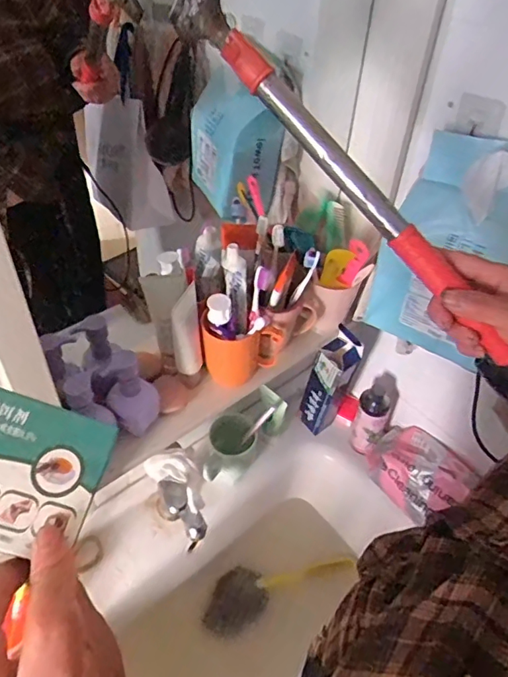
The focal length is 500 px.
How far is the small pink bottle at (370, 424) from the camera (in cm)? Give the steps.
Edge pixels: (378, 388), (361, 454)
Actual span ≈ 12.0 cm
Apparent span = √((378 - 361)² + (454 - 388)²) = 68 px
Depth = focal length · actual span / apparent span = 500 · 12.0 / 68 = 88.2 cm
